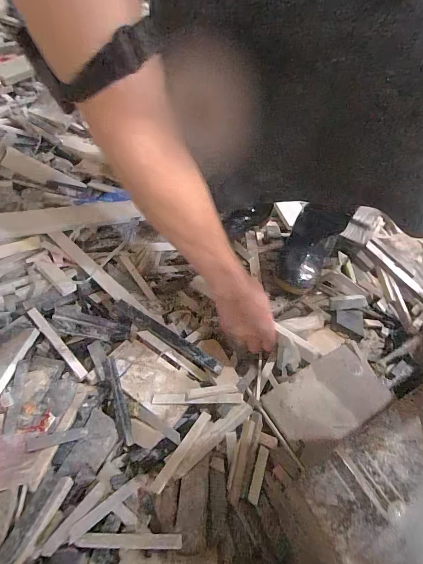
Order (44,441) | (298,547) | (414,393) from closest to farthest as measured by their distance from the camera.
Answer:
(414,393) < (298,547) < (44,441)

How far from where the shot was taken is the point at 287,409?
1.465 ft

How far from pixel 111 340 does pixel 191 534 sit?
11.42 inches

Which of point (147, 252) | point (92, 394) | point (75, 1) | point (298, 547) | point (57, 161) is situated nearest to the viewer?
point (75, 1)

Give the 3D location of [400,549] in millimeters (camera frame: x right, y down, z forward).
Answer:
(149, 211, 242)

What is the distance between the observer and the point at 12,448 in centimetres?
38.2

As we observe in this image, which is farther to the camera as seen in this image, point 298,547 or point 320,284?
point 320,284

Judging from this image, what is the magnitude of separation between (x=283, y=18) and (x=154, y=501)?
606 millimetres

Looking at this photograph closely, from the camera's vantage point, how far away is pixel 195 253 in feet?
1.186

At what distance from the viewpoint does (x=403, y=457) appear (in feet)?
0.915

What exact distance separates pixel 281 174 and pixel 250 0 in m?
0.226

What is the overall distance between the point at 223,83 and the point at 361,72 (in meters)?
0.172

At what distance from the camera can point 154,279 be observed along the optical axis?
0.615 m

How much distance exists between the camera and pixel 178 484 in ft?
1.305

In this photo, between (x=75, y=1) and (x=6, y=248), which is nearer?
(x=75, y=1)

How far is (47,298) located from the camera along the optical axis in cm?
52.8

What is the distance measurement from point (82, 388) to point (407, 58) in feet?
1.871

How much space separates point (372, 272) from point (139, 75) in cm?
71.7

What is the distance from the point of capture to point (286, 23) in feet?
1.198

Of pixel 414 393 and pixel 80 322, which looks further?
pixel 80 322

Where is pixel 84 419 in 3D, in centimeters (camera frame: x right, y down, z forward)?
(-17.8, 19.2, 42.7)

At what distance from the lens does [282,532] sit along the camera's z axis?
14.54 inches

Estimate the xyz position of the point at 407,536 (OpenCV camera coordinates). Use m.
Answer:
(0.157, 0.204, 0.246)
